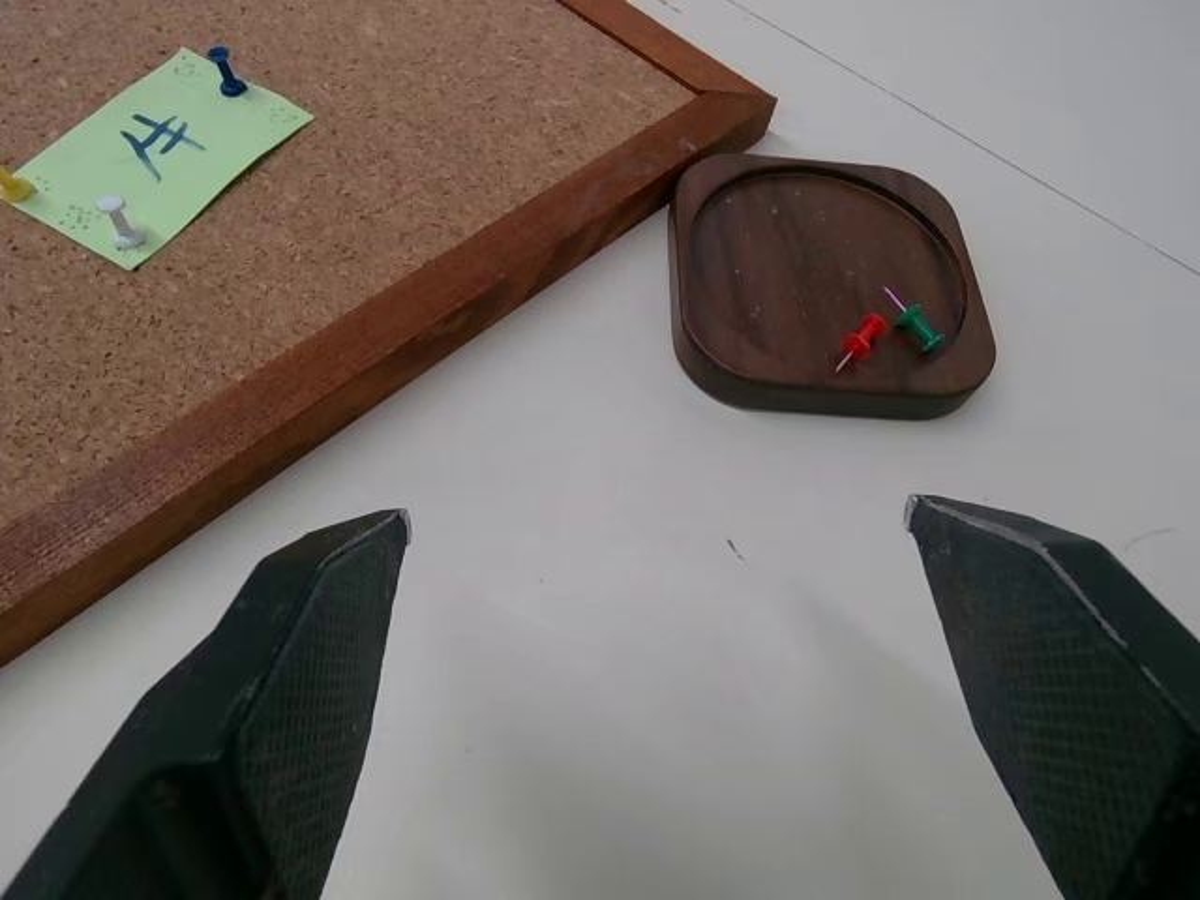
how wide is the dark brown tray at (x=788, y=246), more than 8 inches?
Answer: No
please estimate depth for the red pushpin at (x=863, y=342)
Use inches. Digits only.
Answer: 7.5
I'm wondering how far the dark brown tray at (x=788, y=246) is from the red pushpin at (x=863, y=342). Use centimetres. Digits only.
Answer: 4.2
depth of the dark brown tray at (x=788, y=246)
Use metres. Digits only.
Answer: 0.215
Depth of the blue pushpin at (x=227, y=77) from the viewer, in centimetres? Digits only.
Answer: 21.9
